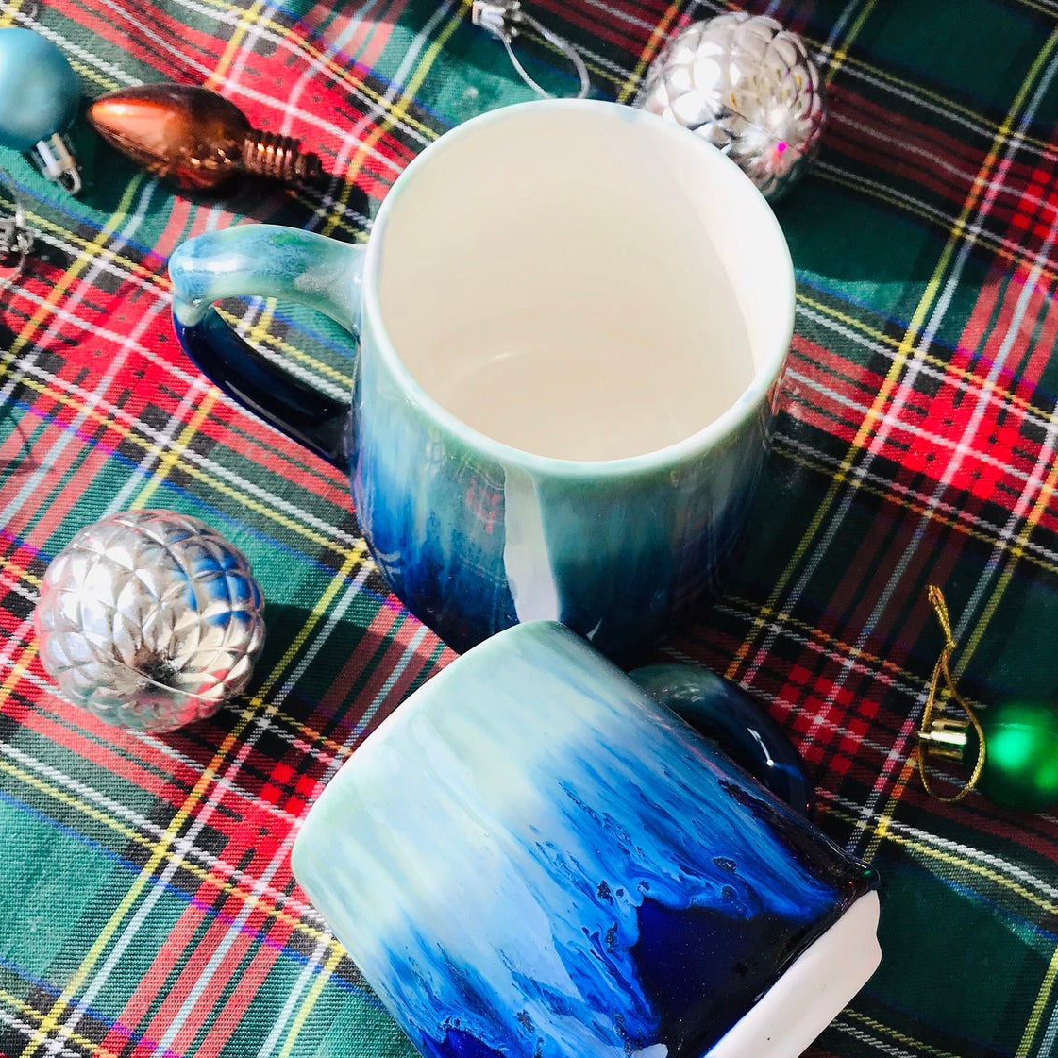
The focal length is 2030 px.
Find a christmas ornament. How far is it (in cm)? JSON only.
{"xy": [197, 137], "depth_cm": 48.0}
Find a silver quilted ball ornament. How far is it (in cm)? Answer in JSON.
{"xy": [150, 621], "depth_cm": 43.3}
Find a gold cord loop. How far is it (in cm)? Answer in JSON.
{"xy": [945, 729], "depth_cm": 45.6}
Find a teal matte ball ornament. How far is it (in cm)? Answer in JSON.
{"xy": [22, 97], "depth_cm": 47.7}
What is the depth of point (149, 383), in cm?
48.6
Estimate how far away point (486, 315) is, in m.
0.454
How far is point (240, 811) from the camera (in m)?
0.460
